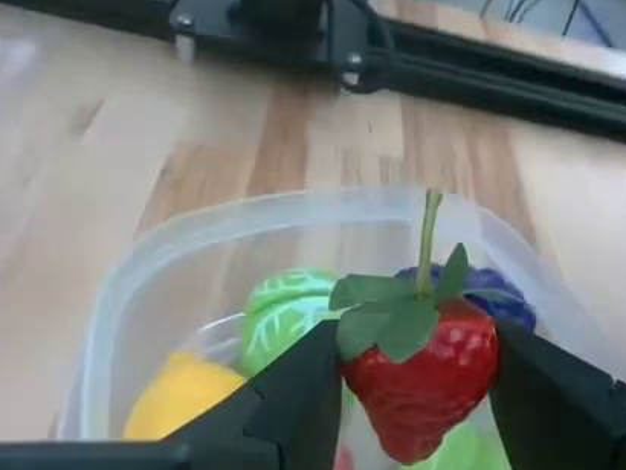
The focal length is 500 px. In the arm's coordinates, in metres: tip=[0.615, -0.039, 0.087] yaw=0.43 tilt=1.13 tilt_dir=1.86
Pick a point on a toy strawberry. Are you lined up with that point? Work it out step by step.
Toy strawberry: at (417, 338)
Going straight down, the gripper lands at: (415, 335)
Error right in the picture ≈ -0.006 m
Error up in the picture ≈ -0.011 m
Picture right, in the arm's axes = (cos(yaw), sin(yaw)) = (cos(0.43), sin(0.43)) = (0.909, 0.417)
Picture up, in the arm's axes = (-sin(yaw), cos(yaw)) = (-0.417, 0.909)
Move = error right · picture right + error up · picture up = -0.006 · (0.909, 0.417) + (-0.011) · (-0.417, 0.909) = (-0.001, -0.013) m
New position = tip + move = (0.615, -0.039) + (-0.001, -0.013) = (0.614, -0.052) m
Length of the move = √((-0.001)² + (-0.013)²) = 0.013 m
Lined up (within 0.02 m)? 0.013 < 0.02, so yes
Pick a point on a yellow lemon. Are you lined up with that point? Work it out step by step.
Yellow lemon: at (197, 383)
Going straight down, the gripper lands at: (415, 335)
Error right in the picture ≈ -0.047 m
Error up in the picture ≈ 0.006 m (as if seen from straight overhead; perspective puts the point's pixel below the landing spot)
Picture right, in the arm's axes = (cos(yaw), sin(yaw)) = (cos(0.43), sin(0.43)) = (0.909, 0.417)
Picture up, in the arm's axes = (-sin(yaw), cos(yaw)) = (-0.417, 0.909)
Move = error right · picture right + error up · picture up = -0.047 · (0.909, 0.417) + 0.006 · (-0.417, 0.909) = (-0.045, -0.014) m
New position = tip + move = (0.615, -0.039) + (-0.045, -0.014) = (0.570, -0.053) m
Length of the move = √((-0.045)² + (-0.014)²) = 0.047 m
Lined up (within 0.02 m)? 0.047 ≥ 0.02, so no
